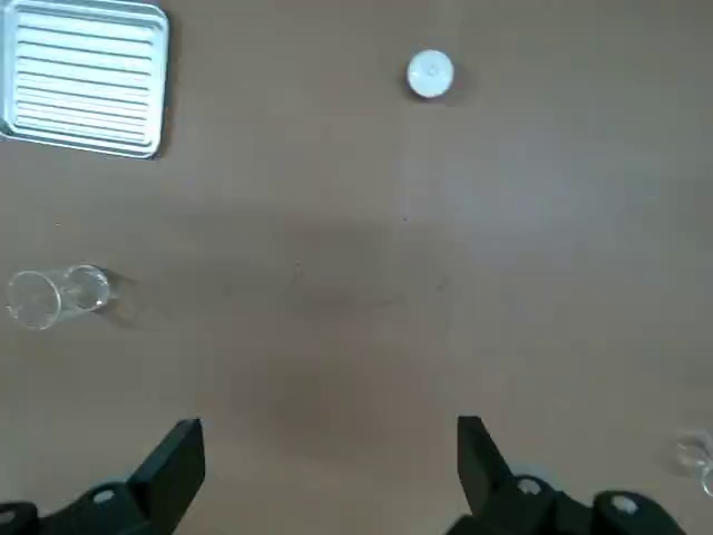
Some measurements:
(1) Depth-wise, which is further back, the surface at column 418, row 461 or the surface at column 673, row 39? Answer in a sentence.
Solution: It's the surface at column 418, row 461.
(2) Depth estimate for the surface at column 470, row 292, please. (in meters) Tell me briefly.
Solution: 0.566 m, roughly.
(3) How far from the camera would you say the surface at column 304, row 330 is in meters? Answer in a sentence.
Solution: It's 0.605 m away.
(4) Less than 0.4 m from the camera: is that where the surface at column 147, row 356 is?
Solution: No
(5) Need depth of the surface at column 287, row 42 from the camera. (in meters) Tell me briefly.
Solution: Roughly 0.554 m.
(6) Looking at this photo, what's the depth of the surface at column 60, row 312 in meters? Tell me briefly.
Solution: Somewhere near 0.593 m.
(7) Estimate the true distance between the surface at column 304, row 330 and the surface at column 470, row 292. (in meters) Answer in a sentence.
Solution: It comes to 0.232 m.
